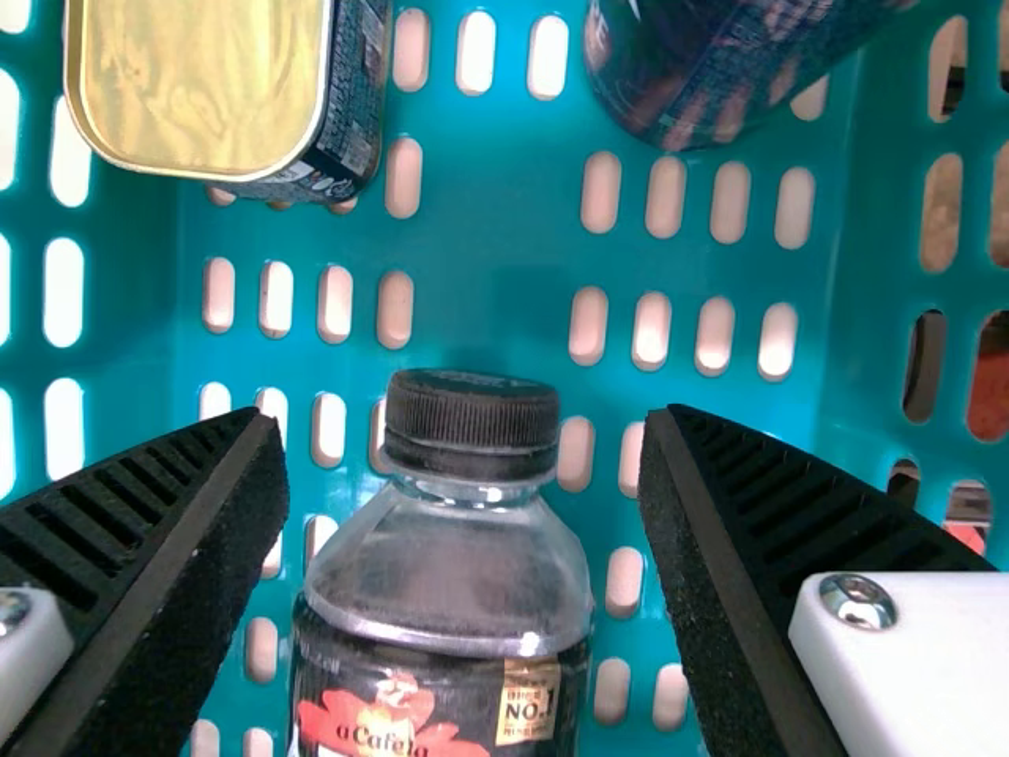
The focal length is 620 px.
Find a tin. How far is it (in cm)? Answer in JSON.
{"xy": [197, 79], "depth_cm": 12.6}
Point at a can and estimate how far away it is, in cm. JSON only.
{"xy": [718, 63], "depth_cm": 11.2}
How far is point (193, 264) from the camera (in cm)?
18.1
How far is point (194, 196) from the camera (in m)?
0.178
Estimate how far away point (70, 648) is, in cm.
6.5
